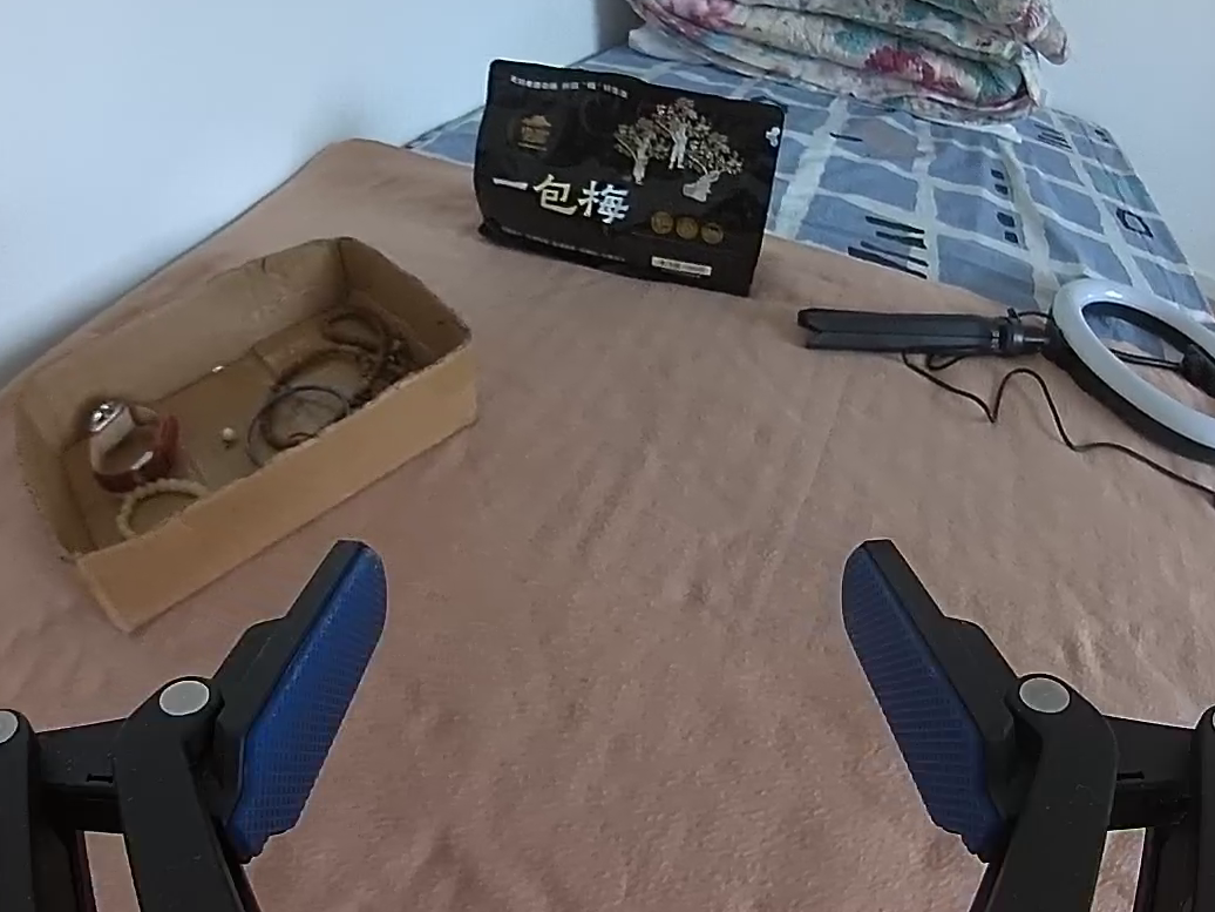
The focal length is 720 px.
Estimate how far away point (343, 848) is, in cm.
22.5
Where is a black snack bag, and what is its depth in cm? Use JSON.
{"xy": [618, 171], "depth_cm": 53.6}
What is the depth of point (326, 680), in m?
0.086
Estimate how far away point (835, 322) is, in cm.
50.8
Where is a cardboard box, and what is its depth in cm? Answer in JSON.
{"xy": [202, 357], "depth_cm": 42.6}
